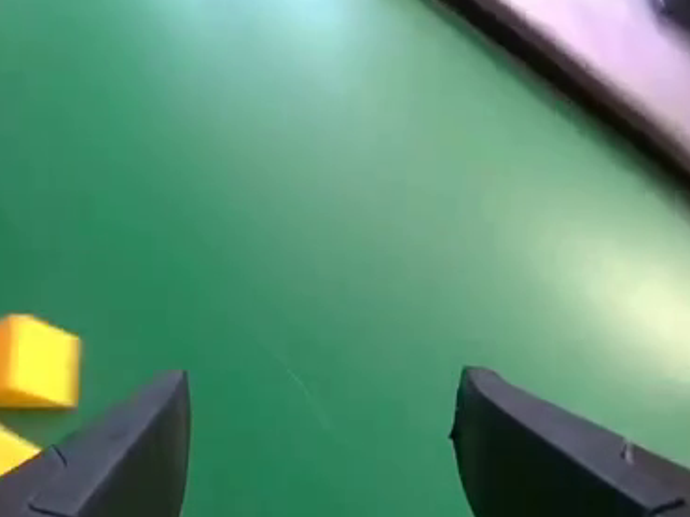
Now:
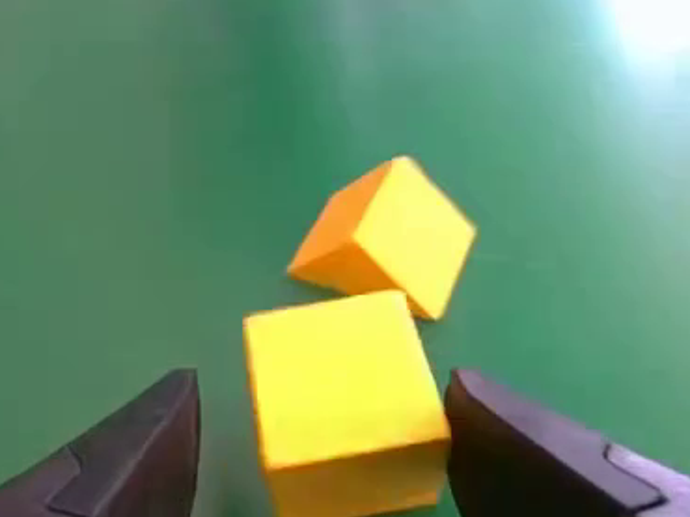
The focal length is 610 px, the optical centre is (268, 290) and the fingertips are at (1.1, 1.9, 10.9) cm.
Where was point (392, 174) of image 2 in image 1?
[17, 326]
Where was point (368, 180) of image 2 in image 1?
out of view
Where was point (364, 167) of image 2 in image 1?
out of view
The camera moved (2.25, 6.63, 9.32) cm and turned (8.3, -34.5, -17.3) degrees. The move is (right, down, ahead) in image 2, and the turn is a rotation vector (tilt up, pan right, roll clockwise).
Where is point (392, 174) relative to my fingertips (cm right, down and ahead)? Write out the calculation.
Same point in image 1: (17, 326)
Lens distortion: small
With the camera's turn undone = (17, 326) rotated by (-8.3, 34.5, 17.3) degrees = (381, 394)
Shift in y = 394 - 174 = 220 px
Pixels from centre = 394 - 290 = 104 px
Depth = (focal length * move down - pixels from centre * move ahead) / shift = (610 * 6.63 - 104 * 9.32) / 220 = (4044.3 - 969.28) / 220 = 3075.02 / 220 = 14.0 cm
Right of the camera = (x - centre x) * depth / focal length = (392 - 268) * 14.0 / 610 = 2.8 cm
Down from the camera = (y - centre y) * depth / focal length = (174 - 290) * 14.0 / 610 = -2.7 cm
From the fingertips = (right, down, depth) - fingertips = (2.8, -2.7, 14.0) - (1.1, 1.9, 10.9) = (1.7, -4.6, 3.1) cm
Between the fingers? no
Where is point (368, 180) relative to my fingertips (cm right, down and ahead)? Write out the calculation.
Same point in image 1: out of view, so can't triangulate
Estimated depth: about 15.0 cm
Right of the camera = (x - centre x) * depth / focal length = (368 - 268) * 15.0 / 610 = 2.5 cm
Down from the camera = (y - centre y) * depth / focal length = (180 - 290) * 15.0 / 610 = -2.7 cm
From the fingertips = (right, down, depth) - fingertips = (2.5, -2.7, 15.0) - (1.1, 1.9, 10.9) = (1.4, -4.6, 4.1) cm
Between the fingers? no
